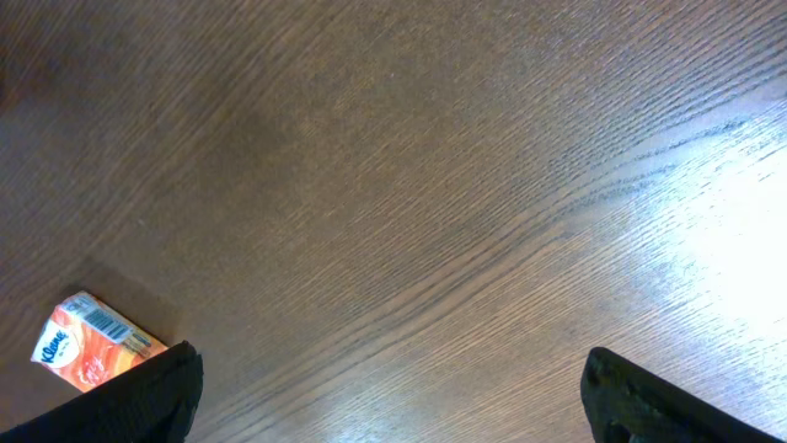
In the approach direction, what's the distance between the fingertips and the orange pack?
a: 13.5 centimetres b: 128.9 centimetres c: 60.8 centimetres d: 28.7 centimetres
-> a: 13.5 centimetres
left or right for the orange pack
a: left b: right
-> a: left
